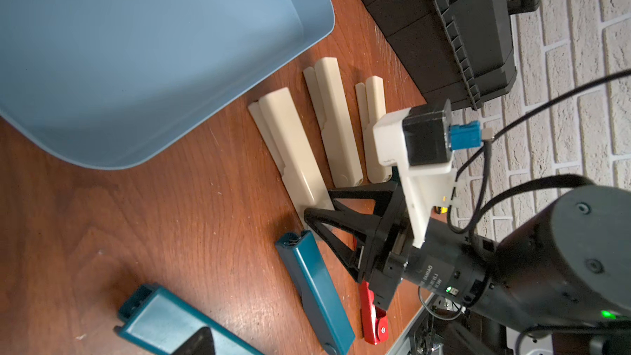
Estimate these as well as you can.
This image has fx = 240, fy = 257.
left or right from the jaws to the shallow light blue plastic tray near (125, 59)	left
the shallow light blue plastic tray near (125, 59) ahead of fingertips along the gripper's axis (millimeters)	111
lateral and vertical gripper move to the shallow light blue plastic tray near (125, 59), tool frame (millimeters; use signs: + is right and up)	-134, 94
